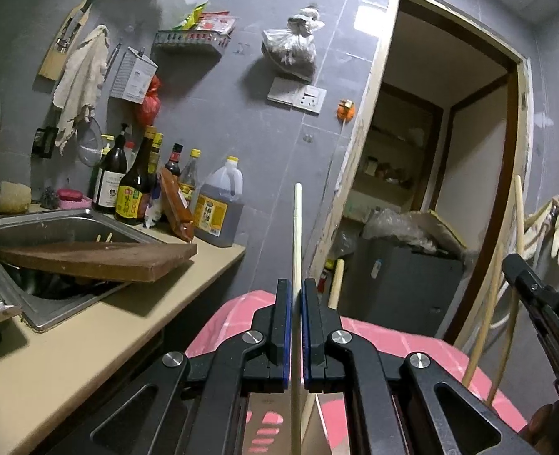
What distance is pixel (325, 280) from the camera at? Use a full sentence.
Pixel (325, 280) appears at a camera distance of 68.4 inches.
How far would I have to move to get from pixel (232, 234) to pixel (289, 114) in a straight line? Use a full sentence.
Measured in 3D, the distance from pixel (232, 234) to pixel (289, 114) is 15.8 inches.
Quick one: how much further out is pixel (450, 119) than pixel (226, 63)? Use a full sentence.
The depth of pixel (450, 119) exceeds that of pixel (226, 63) by 35.7 inches.
